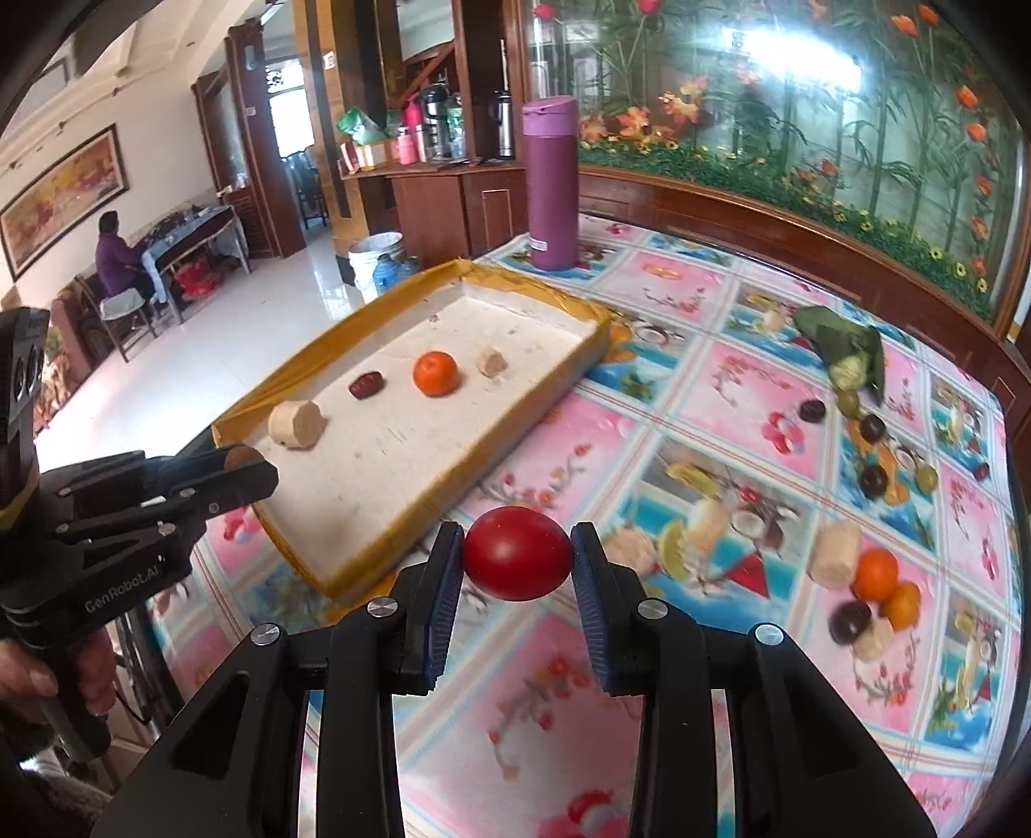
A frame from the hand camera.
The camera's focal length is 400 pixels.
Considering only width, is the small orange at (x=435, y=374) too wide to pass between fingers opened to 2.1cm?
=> yes
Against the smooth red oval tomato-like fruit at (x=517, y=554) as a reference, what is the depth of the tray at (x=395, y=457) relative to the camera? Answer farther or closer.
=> farther
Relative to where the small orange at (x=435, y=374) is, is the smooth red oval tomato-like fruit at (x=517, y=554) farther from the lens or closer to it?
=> closer
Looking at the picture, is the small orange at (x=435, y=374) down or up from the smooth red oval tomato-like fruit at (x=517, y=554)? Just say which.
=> up
